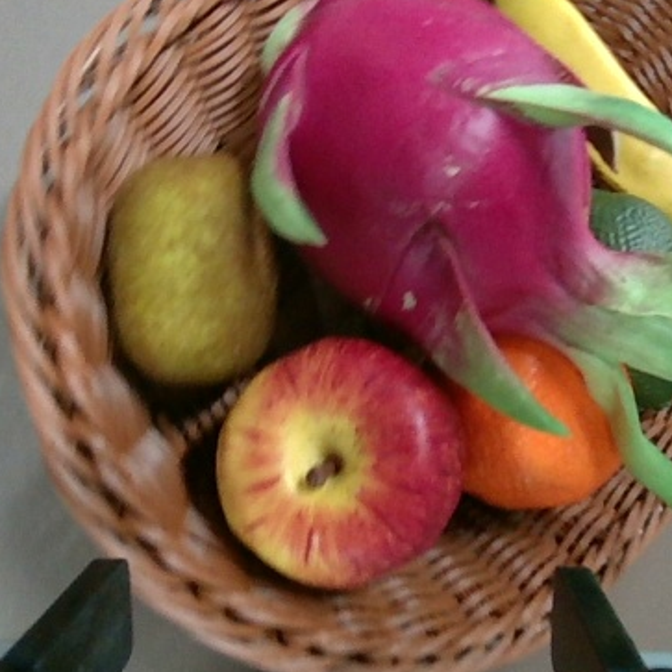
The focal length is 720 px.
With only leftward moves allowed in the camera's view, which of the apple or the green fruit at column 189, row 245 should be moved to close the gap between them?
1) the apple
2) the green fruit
1)
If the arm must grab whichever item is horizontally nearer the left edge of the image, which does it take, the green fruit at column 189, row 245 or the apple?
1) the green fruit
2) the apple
1)
